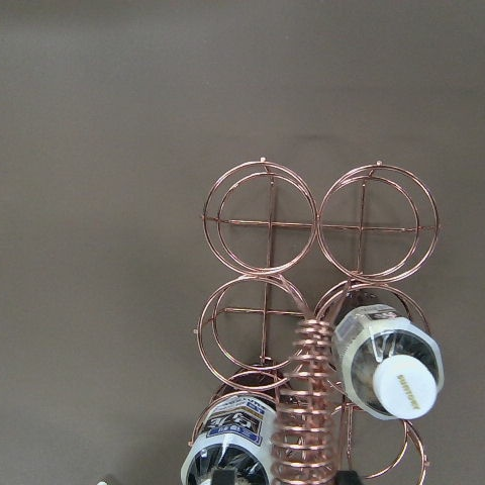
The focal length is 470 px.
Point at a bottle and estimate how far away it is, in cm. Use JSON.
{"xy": [375, 358], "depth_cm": 26.1}
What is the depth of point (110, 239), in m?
0.48
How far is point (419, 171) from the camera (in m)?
0.45
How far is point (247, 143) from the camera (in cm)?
47.0
